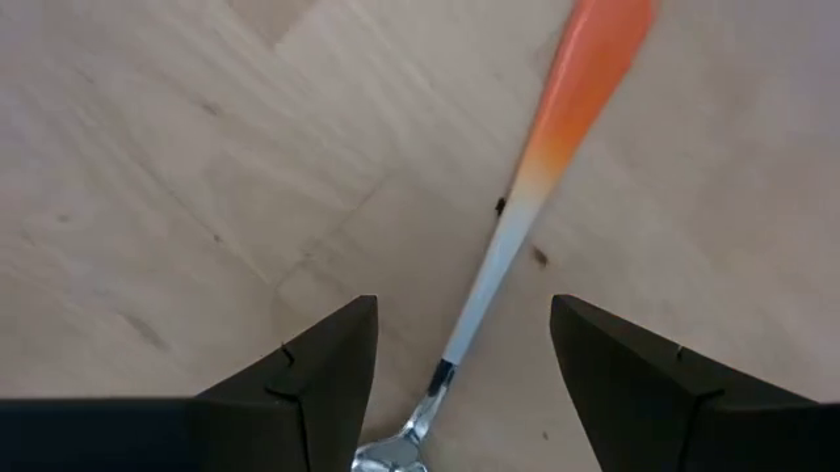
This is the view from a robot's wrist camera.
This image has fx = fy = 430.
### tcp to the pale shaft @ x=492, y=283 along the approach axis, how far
1.3 cm

